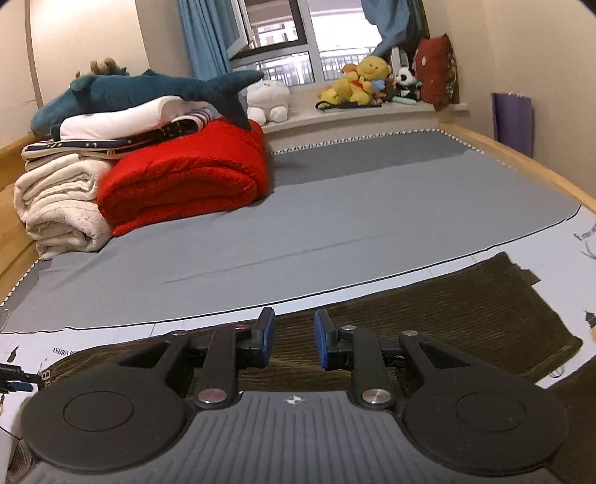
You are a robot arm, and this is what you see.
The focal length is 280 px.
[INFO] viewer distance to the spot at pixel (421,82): 110.8 cm.
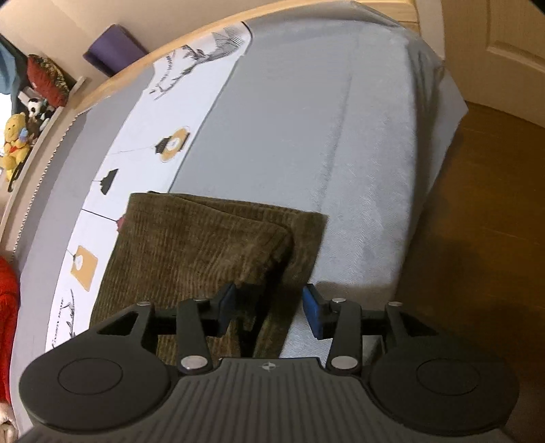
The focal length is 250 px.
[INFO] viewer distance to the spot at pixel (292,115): 26.4 cm.
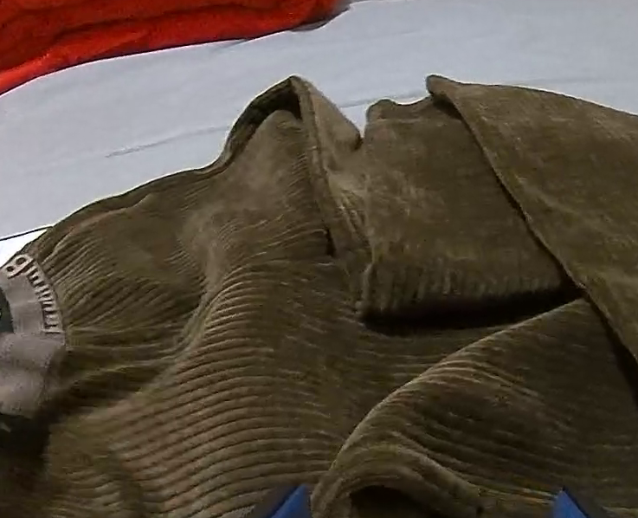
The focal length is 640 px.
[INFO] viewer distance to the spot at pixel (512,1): 85.6 cm.
